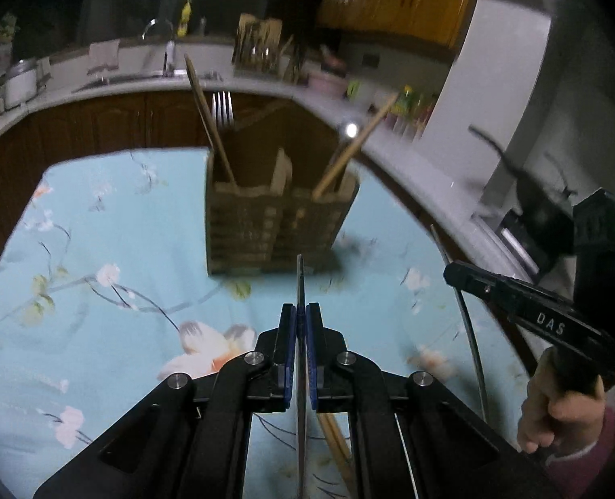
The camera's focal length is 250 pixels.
Compare the depth of the white counter @ column 391, row 144 and the blue floral tablecloth @ column 108, row 306; which is closer to the camera?
That's the blue floral tablecloth.
Quick one: depth of the utensil rack @ column 258, row 43 in mm? A rough figure will do.
Approximately 1070 millimeters.
i need the depth for the fork @ column 223, row 108
(Unit: mm) A rough figure will do.
The fork @ column 223, row 108 sits about 217 millimeters away.
Distance of the wooden slatted holder @ column 278, row 229 from the lens in mm? A rough figure will do.
Looks like 253 millimeters.
What's the depth to pixel column 112, row 115 in mm? A rough figure will do.
Its depth is about 759 millimeters.
